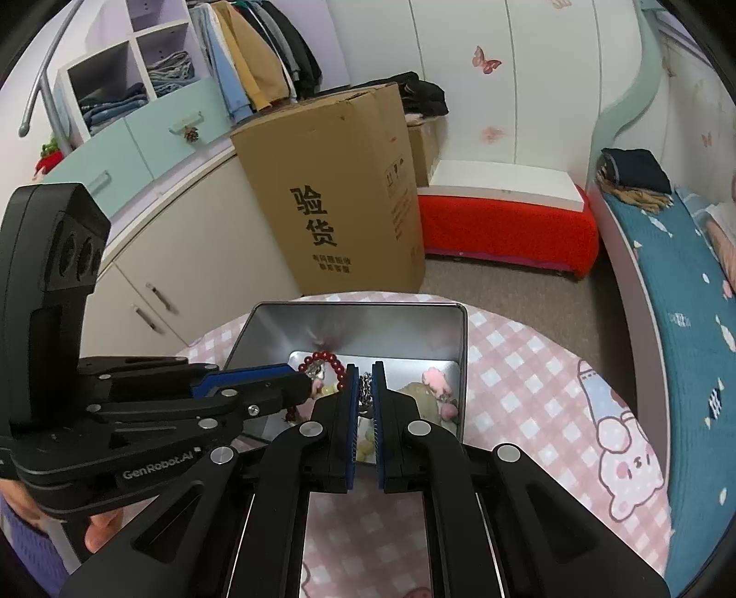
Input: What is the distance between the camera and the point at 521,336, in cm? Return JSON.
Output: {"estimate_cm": 20.3}
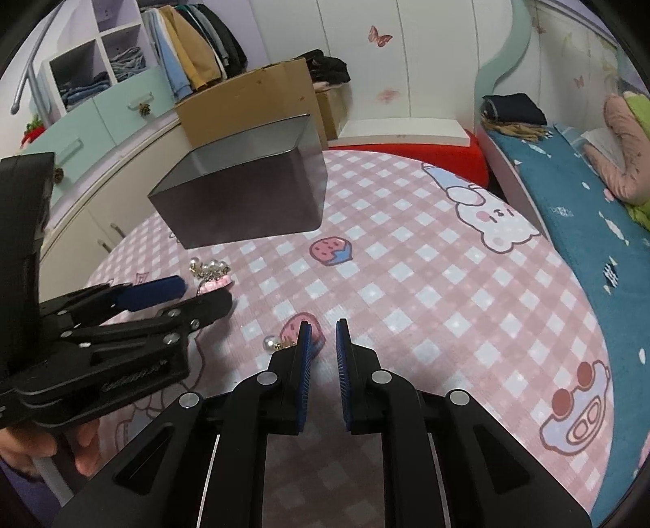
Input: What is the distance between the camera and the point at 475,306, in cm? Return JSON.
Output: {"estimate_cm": 12.4}
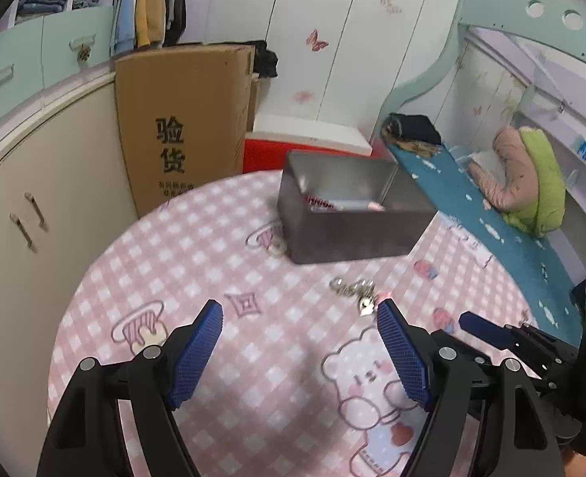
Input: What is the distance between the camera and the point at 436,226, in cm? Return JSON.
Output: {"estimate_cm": 31.9}
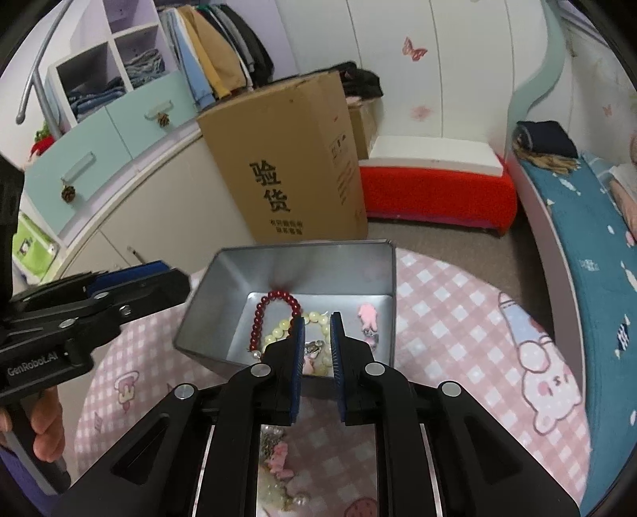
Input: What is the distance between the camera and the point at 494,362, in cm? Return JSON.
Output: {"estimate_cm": 14.0}
